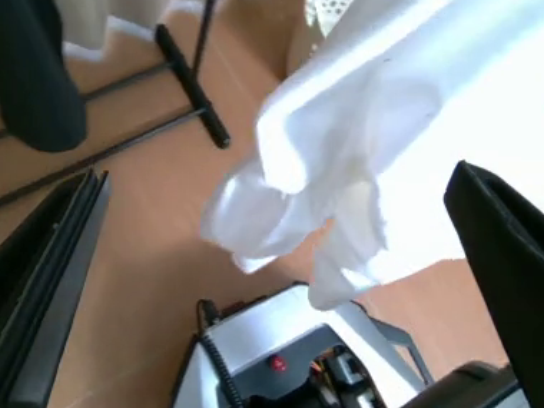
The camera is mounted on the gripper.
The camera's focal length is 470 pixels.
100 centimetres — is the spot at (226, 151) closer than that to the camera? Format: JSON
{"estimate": false}
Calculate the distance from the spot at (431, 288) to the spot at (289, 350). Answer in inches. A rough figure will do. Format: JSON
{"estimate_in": 22}
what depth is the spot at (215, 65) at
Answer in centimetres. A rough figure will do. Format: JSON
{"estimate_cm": 133}
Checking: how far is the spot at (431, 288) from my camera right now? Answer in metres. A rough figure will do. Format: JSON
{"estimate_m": 1.34}
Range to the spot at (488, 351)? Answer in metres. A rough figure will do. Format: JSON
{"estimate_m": 1.32}
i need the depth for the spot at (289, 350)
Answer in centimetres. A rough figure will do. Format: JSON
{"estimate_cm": 96}
